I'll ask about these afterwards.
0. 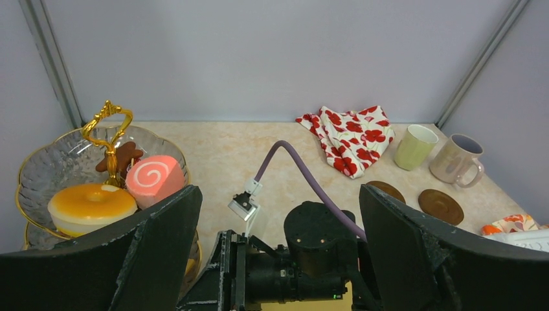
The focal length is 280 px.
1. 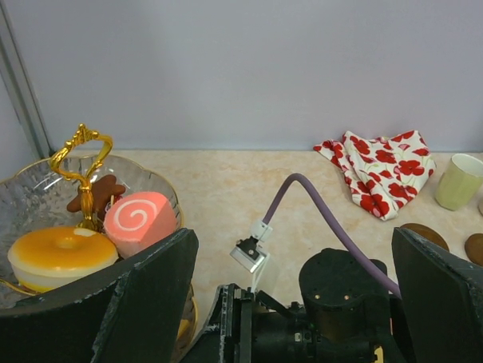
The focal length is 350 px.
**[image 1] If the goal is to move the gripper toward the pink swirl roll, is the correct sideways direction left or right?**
Left

